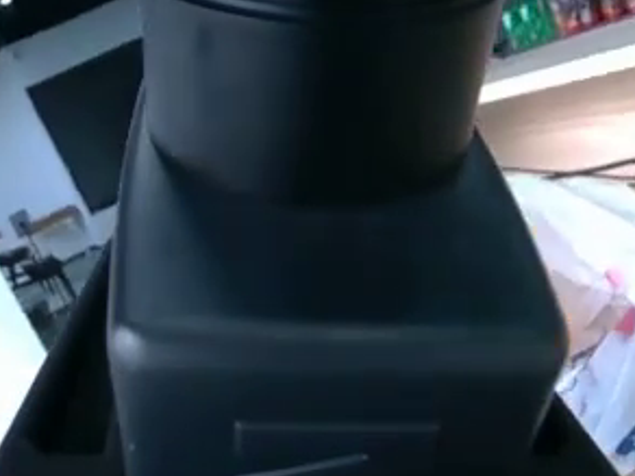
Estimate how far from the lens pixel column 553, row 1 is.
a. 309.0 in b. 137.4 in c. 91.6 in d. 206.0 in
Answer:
c
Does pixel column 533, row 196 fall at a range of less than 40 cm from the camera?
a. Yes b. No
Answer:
b
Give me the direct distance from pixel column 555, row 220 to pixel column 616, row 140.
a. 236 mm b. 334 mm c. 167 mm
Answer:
b
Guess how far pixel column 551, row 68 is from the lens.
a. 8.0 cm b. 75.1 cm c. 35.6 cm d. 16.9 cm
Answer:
b
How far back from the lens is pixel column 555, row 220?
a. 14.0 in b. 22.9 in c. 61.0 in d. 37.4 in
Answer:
b
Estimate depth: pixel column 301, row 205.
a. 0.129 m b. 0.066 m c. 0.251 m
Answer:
b
